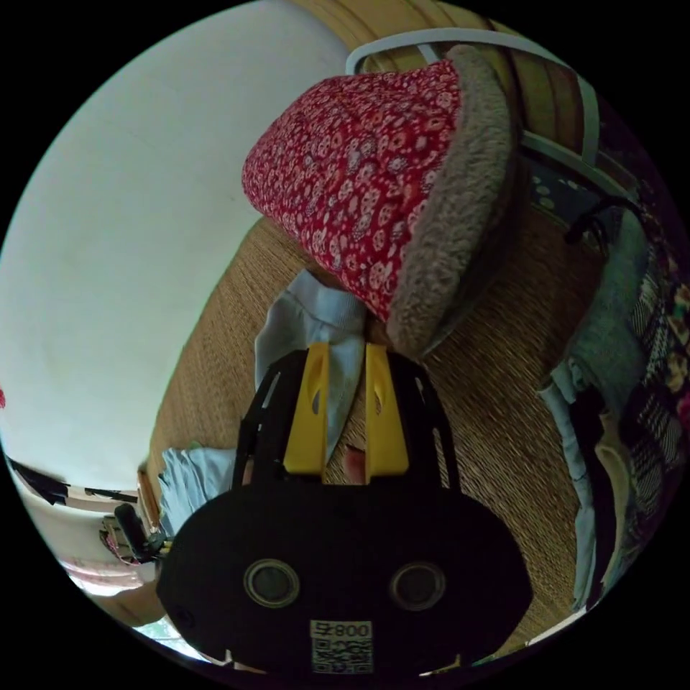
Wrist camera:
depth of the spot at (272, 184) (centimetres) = 15
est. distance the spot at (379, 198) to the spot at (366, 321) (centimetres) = 12
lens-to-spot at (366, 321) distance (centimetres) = 20
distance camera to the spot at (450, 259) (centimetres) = 7
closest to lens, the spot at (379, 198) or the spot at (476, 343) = spot at (379, 198)
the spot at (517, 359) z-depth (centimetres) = 14
